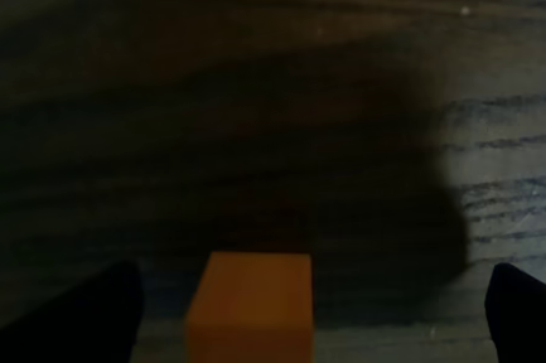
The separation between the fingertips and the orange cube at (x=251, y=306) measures 1.8 cm.
